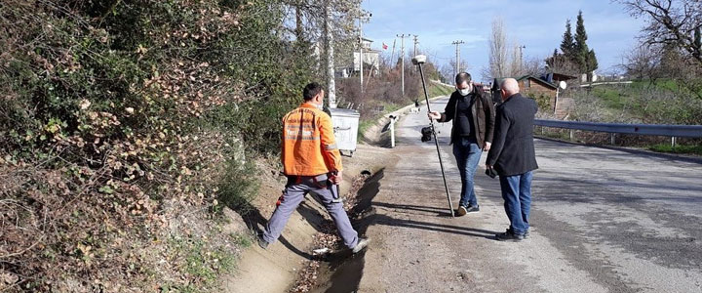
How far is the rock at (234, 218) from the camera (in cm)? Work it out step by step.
Endpoints: (230, 208), (230, 232)
Real span ≈ 27.1 cm
Apparent span = 232 - 208 = 24 px
Focal length ≈ 590 px
Distance from the camera = focal length × real span / apparent span = 590 × 27.1 / 24 = 666.2 cm
